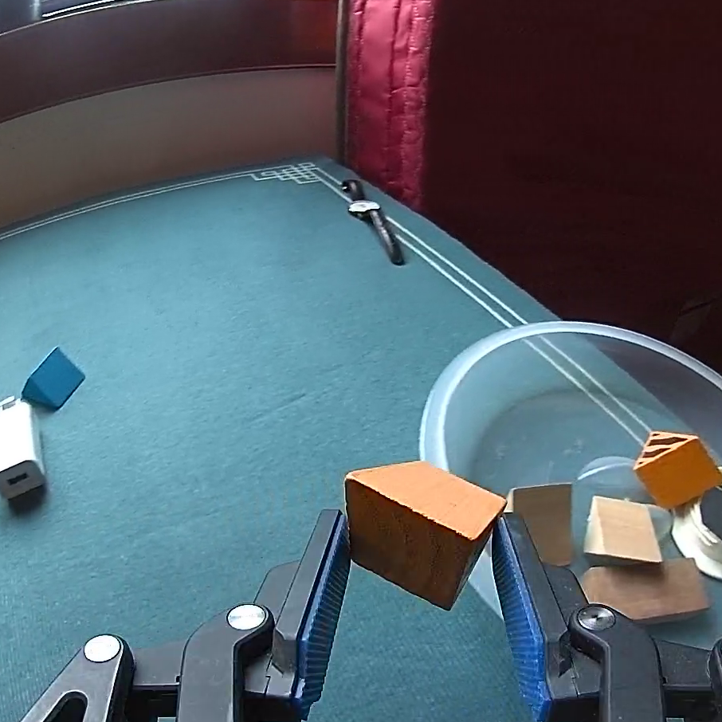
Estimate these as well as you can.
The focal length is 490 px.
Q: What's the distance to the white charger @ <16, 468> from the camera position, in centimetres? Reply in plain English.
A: The white charger @ <16, 468> has a depth from the camera of 17.8 centimetres.
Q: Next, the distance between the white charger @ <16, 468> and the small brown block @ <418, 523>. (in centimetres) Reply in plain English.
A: The estimated distance from the small brown block @ <418, 523> to the white charger @ <16, 468> is 21.0 centimetres.
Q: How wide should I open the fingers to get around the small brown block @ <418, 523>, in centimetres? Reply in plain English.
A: Width-wise, the small brown block @ <418, 523> comes in at 3.2 centimetres.
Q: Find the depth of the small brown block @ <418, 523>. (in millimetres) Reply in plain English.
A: The distance between the lens and the small brown block @ <418, 523> is 99 millimetres.
